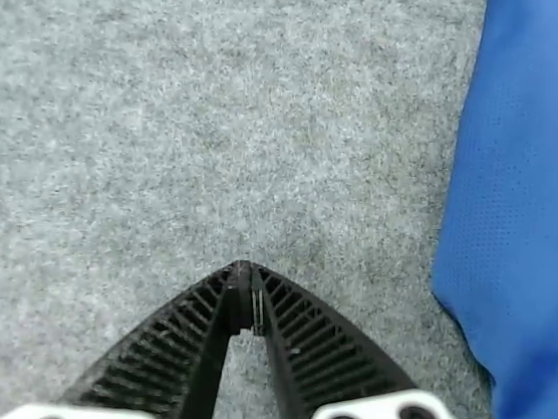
Estimate, in the real 3D scene, the distance from the surface at (149,140) to the bare grey table at (161,114). [centimeters] Round it. 1 cm.
Please report the distance between the lens and the bare grey table at (161,114). [centimeters] Round it. 16 cm.
which one closer to camera, the surface at (427,13) or the surface at (218,265)? The surface at (218,265).
What distance is there between the surface at (2,266) and the surface at (425,60)? [centimeters] Round it. 16 cm.
What is the distance between the camera and the surface at (2,266)? [centimeters] Round it. 15 cm.
